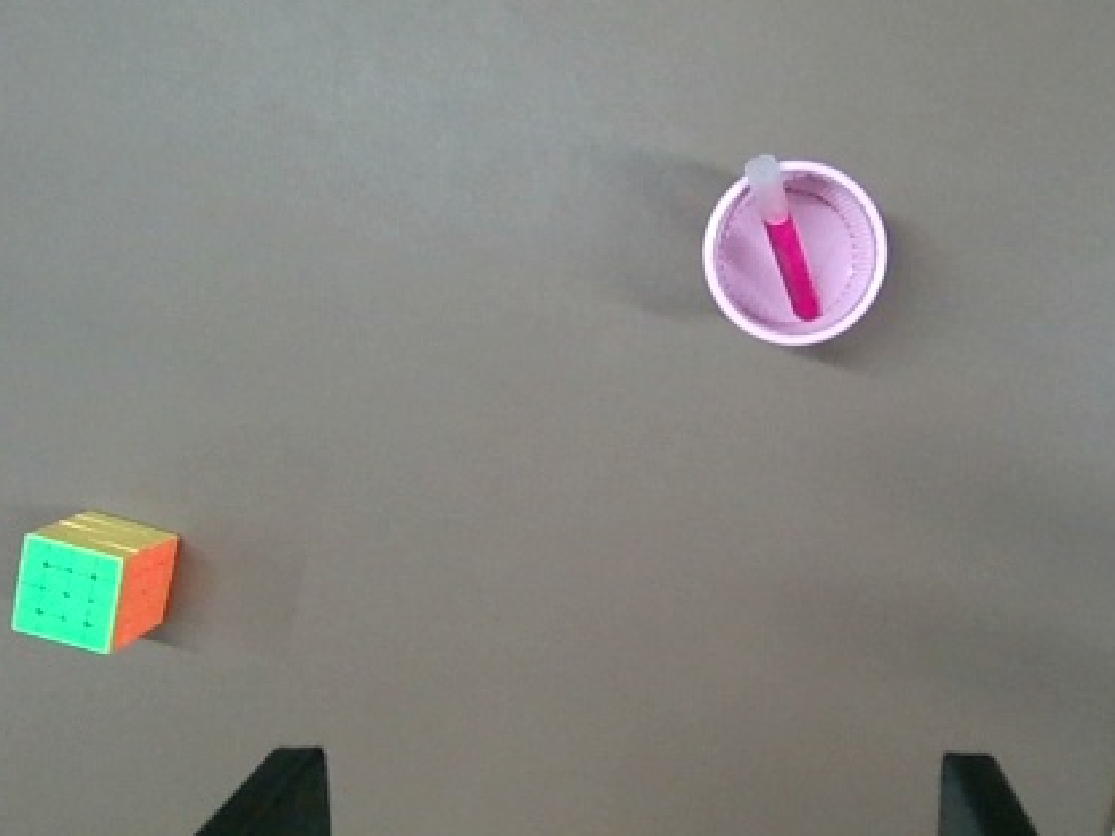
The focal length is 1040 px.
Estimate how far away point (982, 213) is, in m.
0.59
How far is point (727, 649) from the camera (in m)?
0.64
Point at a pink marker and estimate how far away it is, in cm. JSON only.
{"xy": [762, 170], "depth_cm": 49.0}
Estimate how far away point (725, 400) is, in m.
0.62
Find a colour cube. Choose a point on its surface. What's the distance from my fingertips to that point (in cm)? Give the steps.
Where the fingertips would meet: at (636, 814), depth ≈ 16.4 cm
Colour cube: at (95, 572), depth ≈ 58.7 cm
Ahead = object depth − fingertip depth = 58.7 − 16.4 = 42.3 cm
Right of the fingertips ≈ -33.5 cm
Down from the fingertips ≈ 2.4 cm
Distance = √(ahead² + right² + down²) = √(42.3² + (-33.5)² + 2.4²) = 54.0 cm
